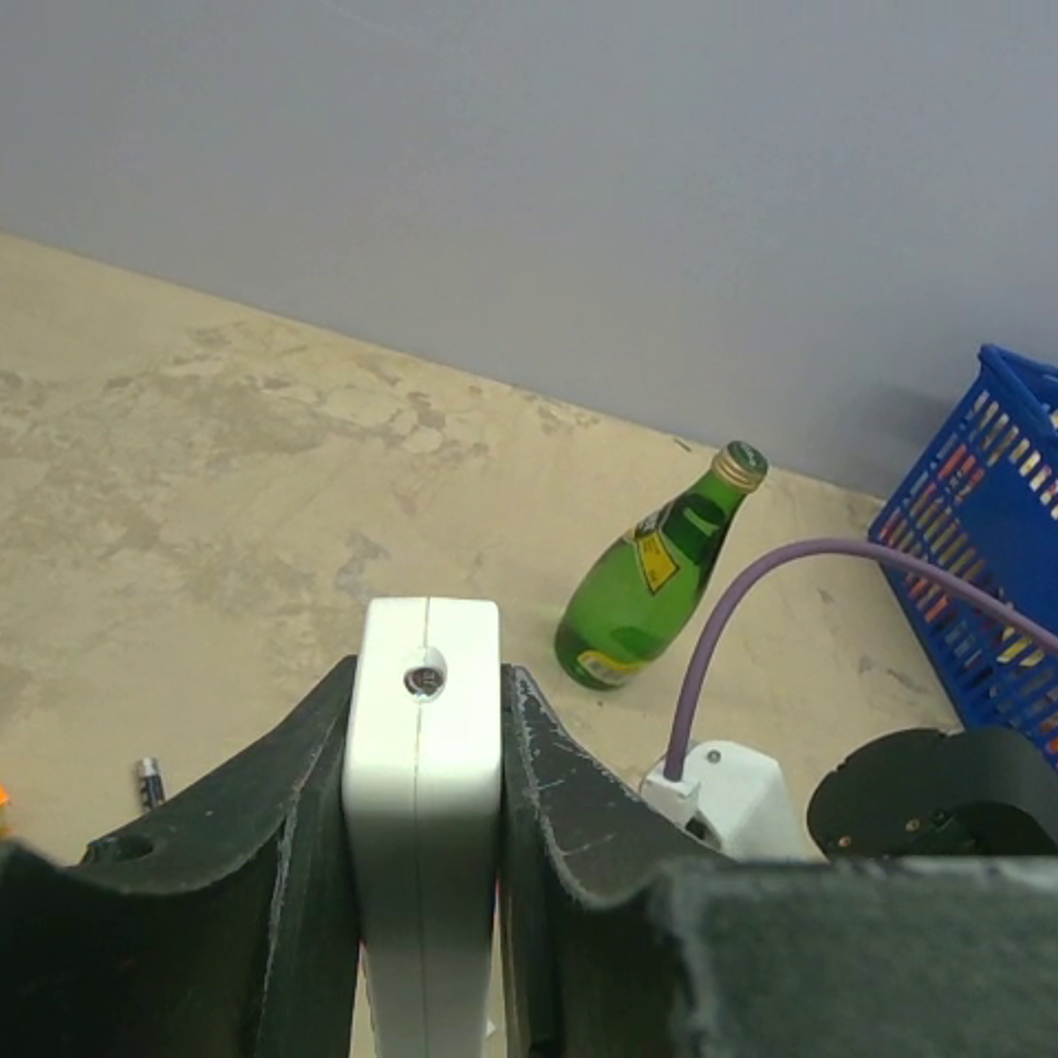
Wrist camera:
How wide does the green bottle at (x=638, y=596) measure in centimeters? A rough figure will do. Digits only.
6
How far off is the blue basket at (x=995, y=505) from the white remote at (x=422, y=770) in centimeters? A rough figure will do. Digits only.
73
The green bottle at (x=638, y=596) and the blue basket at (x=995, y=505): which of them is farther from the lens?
blue basket
